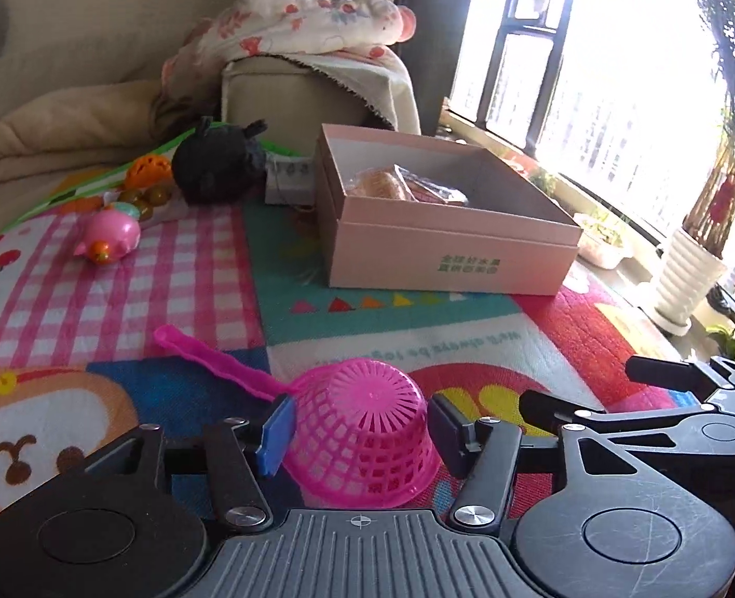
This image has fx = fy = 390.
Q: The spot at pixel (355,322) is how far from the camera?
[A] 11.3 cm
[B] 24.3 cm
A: B
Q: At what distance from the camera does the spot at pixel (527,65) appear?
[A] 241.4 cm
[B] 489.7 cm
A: A
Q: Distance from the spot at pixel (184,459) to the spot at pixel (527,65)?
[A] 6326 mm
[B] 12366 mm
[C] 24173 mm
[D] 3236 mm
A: D
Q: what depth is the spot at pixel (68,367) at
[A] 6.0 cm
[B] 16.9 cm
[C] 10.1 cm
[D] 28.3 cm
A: B
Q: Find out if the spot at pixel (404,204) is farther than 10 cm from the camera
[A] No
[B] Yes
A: B
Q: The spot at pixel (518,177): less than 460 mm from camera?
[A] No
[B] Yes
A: B
